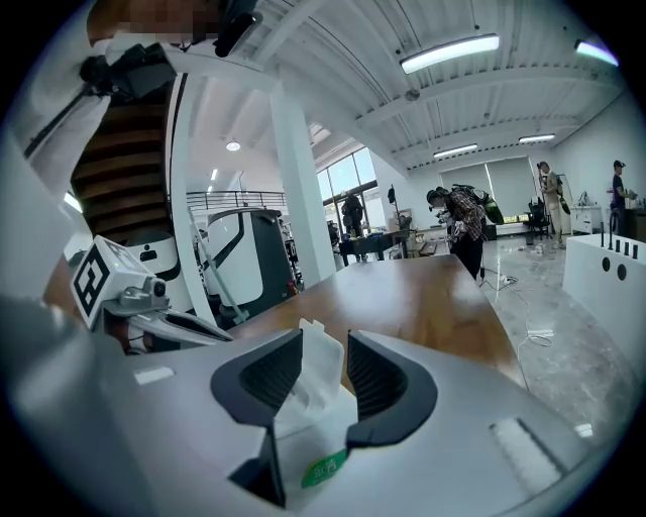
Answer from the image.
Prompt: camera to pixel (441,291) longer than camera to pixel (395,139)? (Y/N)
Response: N

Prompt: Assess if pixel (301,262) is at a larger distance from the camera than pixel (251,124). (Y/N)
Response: N

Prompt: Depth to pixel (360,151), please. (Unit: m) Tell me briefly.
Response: Somewhere near 5.93 m.

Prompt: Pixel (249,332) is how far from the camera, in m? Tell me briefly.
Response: I'd say 0.35 m.

